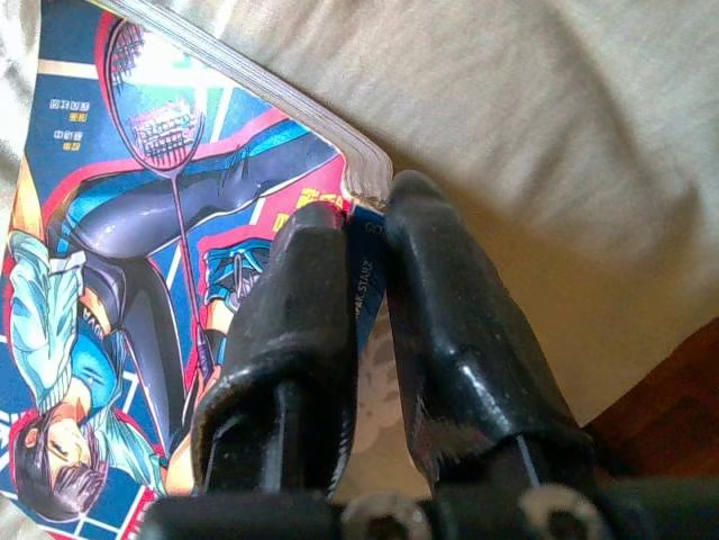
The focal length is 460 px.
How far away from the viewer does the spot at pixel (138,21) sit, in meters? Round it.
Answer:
I'd say 0.14 meters.
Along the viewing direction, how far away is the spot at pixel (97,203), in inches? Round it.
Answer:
6 inches, roughly.
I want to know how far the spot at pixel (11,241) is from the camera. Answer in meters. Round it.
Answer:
It's roughly 0.18 meters from the lens.
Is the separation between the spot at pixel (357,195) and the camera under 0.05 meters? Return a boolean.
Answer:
False
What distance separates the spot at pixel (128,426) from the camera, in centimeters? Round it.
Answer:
Its depth is about 17 centimeters.
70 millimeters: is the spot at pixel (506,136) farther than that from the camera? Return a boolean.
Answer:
True
